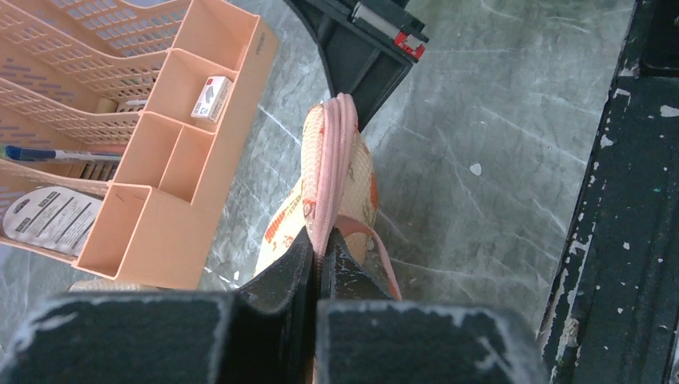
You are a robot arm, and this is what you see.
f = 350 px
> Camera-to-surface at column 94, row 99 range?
53.1 centimetres
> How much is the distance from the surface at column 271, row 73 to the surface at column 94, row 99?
31.2 centimetres
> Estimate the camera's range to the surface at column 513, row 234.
25.1 centimetres
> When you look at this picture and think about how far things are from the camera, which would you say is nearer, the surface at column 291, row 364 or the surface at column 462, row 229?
the surface at column 291, row 364
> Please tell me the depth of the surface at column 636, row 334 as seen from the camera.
20.4 centimetres
